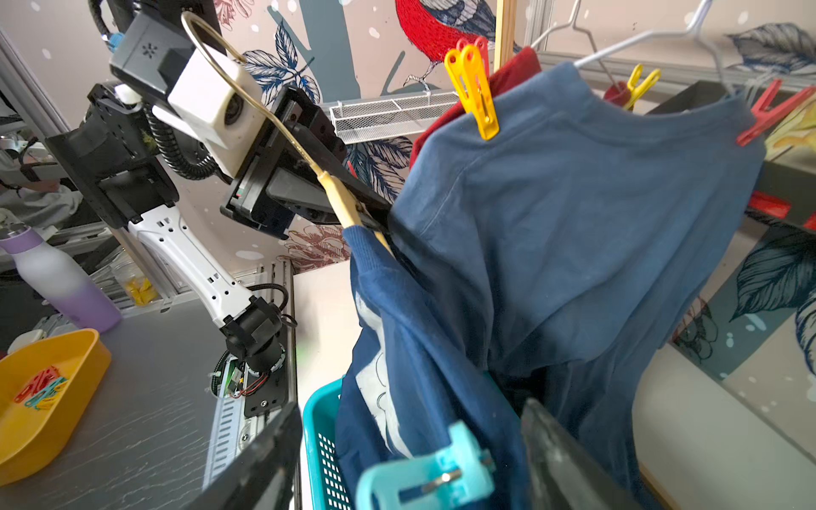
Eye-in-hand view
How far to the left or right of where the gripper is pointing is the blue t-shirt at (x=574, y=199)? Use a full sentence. In the left-right direction, the blue t-shirt at (x=574, y=199) is displaced from the claw by 14.8 centimetres to the right.
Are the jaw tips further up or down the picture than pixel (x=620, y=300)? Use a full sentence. In the picture, the jaw tips appear further down.
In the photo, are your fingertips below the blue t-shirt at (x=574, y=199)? Yes.
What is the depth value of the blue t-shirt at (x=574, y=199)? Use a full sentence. The photo places the blue t-shirt at (x=574, y=199) at a depth of 26.1 centimetres.
